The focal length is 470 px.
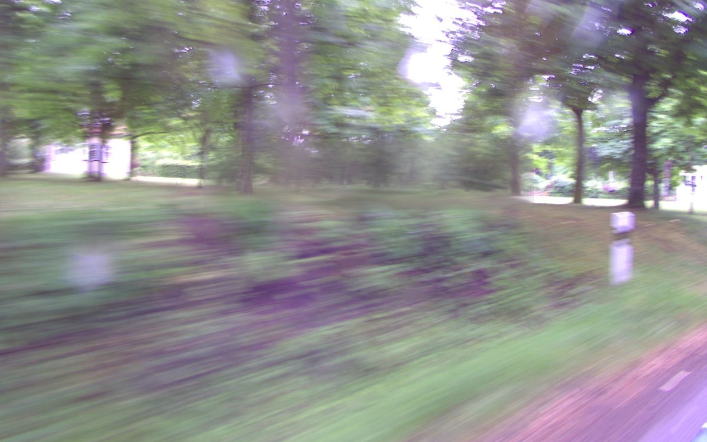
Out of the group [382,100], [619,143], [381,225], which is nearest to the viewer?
[381,225]

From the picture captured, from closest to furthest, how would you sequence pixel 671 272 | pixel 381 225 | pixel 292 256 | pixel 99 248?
pixel 99 248 → pixel 292 256 → pixel 381 225 → pixel 671 272

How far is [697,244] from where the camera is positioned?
995cm

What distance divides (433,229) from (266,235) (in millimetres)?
2862

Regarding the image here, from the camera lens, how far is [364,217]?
7.12 m

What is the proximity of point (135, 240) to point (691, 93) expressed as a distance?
16929 millimetres

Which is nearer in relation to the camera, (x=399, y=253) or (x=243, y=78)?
(x=243, y=78)

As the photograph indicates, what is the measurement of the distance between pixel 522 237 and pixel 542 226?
4.19 ft

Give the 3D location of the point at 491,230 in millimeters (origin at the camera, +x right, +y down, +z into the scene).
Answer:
(2377, 159, 8268)

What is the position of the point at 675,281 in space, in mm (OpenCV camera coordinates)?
(4694, 832, 7073)

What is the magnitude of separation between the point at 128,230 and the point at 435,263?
4.00 meters

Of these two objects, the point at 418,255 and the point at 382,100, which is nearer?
the point at 418,255

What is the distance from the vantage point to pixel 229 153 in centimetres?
482

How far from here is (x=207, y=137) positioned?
31520mm

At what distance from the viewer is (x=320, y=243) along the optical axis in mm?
6035

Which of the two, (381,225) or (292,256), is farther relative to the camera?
(381,225)

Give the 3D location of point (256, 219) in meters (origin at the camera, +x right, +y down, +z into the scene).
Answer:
(-1.17, -0.02, 5.66)

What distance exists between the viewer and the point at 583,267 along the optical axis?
7640 millimetres

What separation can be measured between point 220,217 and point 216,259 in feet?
2.31

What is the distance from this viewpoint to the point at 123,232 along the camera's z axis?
5089 millimetres

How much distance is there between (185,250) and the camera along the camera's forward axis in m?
5.09

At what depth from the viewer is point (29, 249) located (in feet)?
13.6

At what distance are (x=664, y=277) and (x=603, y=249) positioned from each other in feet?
4.99
